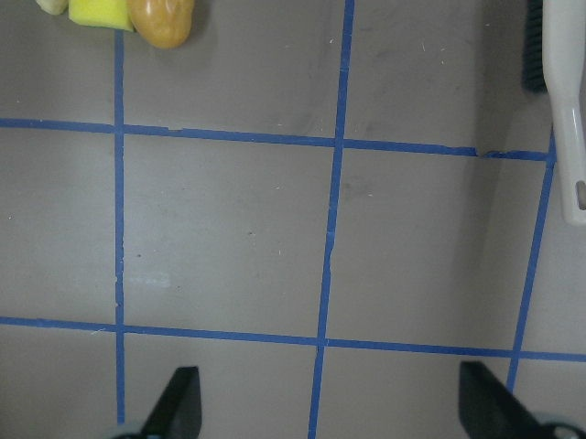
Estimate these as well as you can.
1. L/R offset to the brush handle seen at (x=564, y=16) from the tips? A rough figure will do.
Right by 235 millimetres.
2. Before grasping, in my camera's picture, do I need to go up or down to point straight at the brush handle seen at (x=564, y=16)?
Up.
3. Robot, how far forward along the approach axis is the brush handle seen at (x=564, y=16) from your fingertips? A rough figure will do.
Around 256 millimetres.
